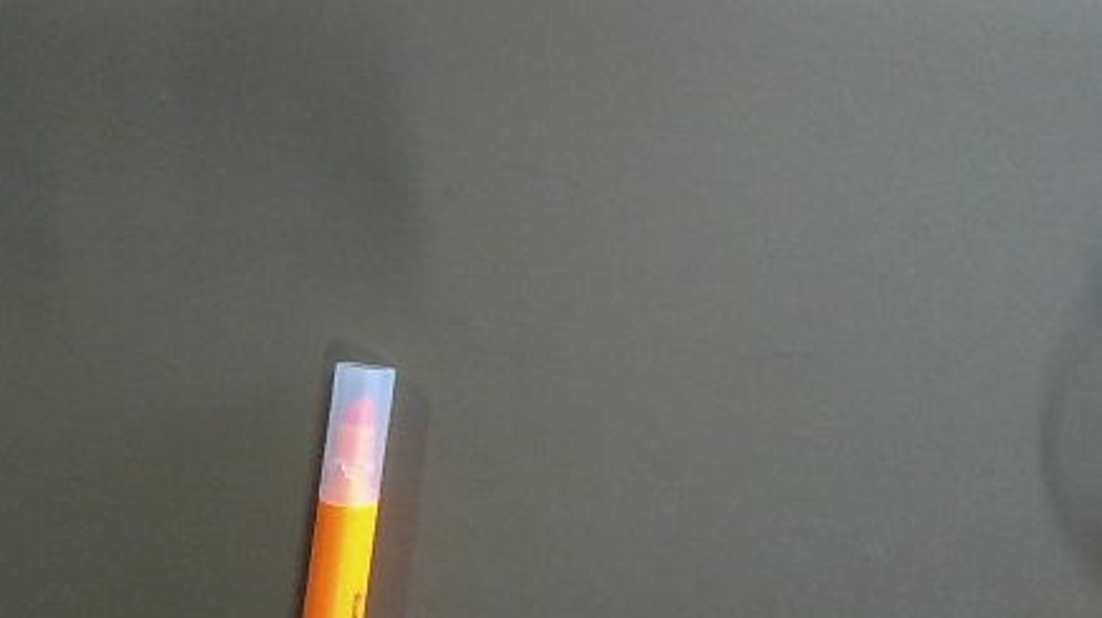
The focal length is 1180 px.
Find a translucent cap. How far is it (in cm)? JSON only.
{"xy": [363, 388], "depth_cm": 31.1}
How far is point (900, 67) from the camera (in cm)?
33.6
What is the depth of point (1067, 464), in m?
0.34
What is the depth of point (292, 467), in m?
0.31
